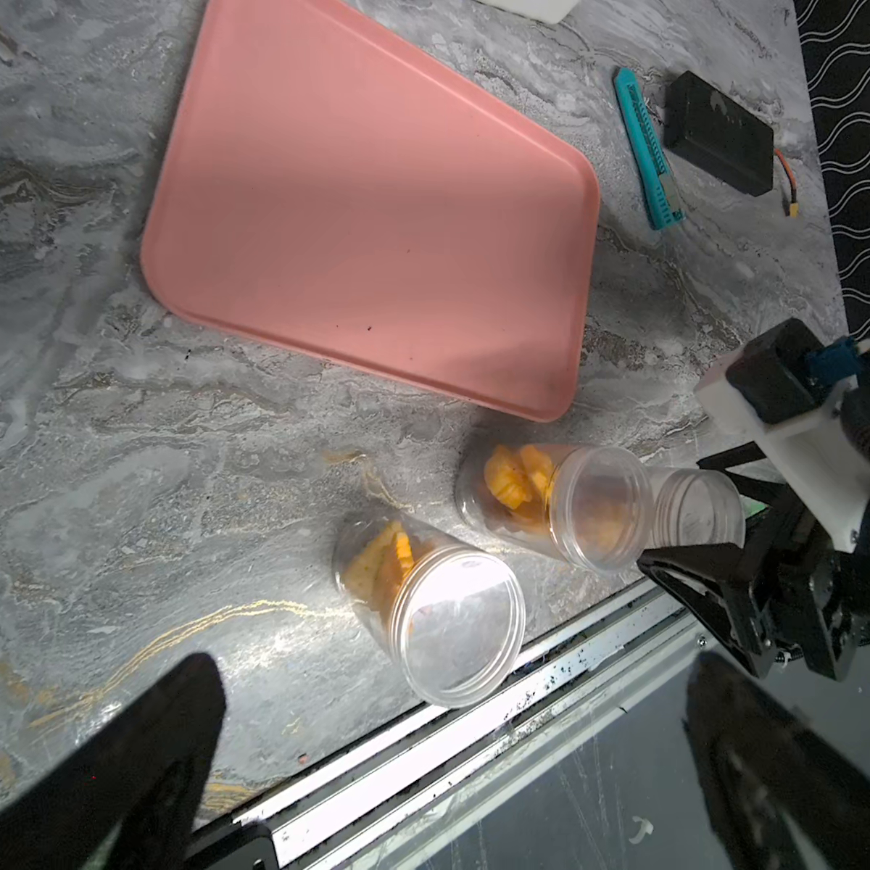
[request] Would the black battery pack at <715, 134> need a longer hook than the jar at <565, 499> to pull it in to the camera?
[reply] yes
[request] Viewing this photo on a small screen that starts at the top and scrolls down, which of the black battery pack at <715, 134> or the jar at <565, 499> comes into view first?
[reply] the black battery pack
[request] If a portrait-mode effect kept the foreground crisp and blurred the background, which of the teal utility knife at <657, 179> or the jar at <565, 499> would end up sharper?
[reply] the jar
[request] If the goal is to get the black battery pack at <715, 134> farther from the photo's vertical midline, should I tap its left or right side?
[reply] left
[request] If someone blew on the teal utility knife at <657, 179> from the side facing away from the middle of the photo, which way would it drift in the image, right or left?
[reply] left
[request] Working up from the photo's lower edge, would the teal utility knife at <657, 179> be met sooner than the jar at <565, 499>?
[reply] no
